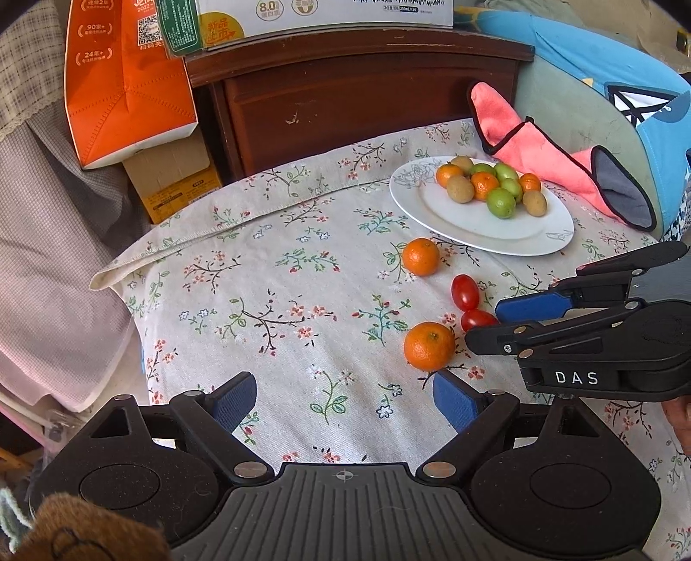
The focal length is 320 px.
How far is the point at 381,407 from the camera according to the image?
18.6 cm

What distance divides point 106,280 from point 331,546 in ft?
1.12

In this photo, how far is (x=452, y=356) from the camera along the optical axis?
0.666 feet

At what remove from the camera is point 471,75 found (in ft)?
1.14

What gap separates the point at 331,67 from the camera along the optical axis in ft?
0.91

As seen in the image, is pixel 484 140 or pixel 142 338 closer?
pixel 142 338

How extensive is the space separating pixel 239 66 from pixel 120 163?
254 mm

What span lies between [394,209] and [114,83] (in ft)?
1.27

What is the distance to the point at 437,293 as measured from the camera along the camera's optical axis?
0.781ft

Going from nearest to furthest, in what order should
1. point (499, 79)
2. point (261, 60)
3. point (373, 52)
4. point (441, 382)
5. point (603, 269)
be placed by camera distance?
1. point (441, 382)
2. point (603, 269)
3. point (261, 60)
4. point (373, 52)
5. point (499, 79)

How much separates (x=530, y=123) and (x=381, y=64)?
238 millimetres

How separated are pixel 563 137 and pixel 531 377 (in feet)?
1.50

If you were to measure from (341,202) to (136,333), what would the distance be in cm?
39.4

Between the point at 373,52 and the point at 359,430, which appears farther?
the point at 373,52

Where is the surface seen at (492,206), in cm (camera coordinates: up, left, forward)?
(9.1, -14.4, 28.7)

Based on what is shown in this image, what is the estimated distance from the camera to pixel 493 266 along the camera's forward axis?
0.828 feet

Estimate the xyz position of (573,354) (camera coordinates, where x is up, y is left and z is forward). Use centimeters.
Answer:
(-2.3, -9.6, 11.0)

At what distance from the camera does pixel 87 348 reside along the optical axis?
1.210 feet

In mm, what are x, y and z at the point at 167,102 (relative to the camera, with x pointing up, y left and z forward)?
(239, 218, 294)

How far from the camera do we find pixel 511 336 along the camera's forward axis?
0.16m

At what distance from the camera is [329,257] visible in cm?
26.9

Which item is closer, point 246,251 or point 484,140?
point 246,251

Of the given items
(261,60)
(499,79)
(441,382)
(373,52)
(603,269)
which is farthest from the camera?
(499,79)
